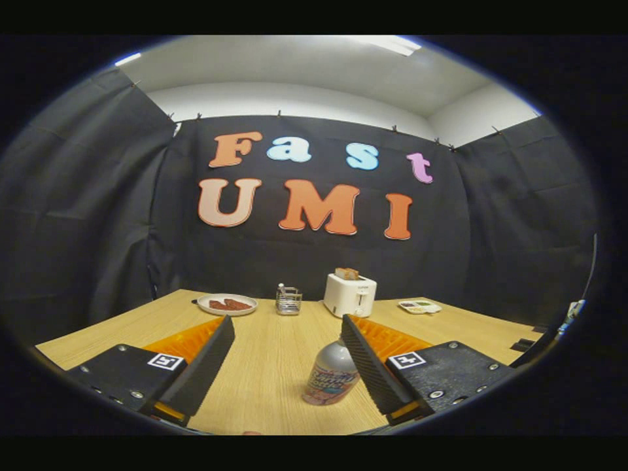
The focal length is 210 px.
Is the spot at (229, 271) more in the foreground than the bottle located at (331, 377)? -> no
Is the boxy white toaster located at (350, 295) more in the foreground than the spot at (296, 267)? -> yes
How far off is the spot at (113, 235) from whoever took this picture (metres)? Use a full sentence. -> The spot at (113, 235) sits 0.528 metres from the camera.
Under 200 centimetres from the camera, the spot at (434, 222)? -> yes
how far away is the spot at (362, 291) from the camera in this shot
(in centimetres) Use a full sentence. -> The distance between the lens and the spot at (362, 291) is 60.7 centimetres.
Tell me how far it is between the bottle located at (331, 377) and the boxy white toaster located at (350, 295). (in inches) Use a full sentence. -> distance from the bottle located at (331, 377) to the boxy white toaster located at (350, 295) is roughly 16.5 inches
